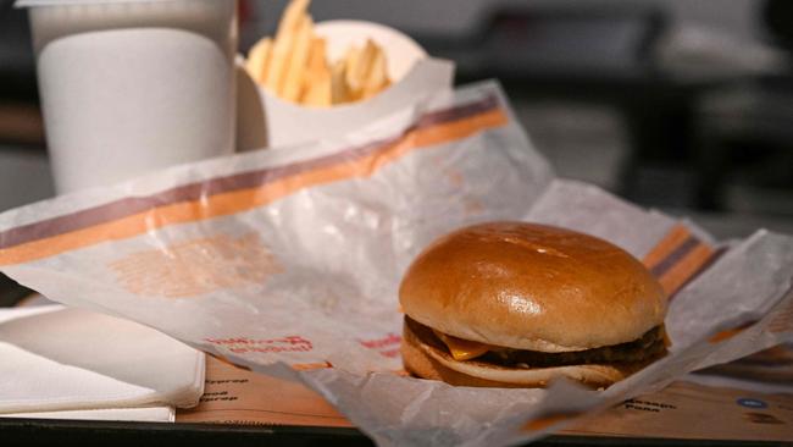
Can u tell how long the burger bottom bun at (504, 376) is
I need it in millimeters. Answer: 92
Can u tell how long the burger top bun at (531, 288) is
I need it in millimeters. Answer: 99
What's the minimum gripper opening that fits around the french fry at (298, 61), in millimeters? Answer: 9
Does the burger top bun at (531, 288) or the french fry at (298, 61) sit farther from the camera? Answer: french fry
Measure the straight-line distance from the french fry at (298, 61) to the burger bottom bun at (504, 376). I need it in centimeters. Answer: 23.5
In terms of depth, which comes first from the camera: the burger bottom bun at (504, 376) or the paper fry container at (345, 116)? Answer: burger bottom bun
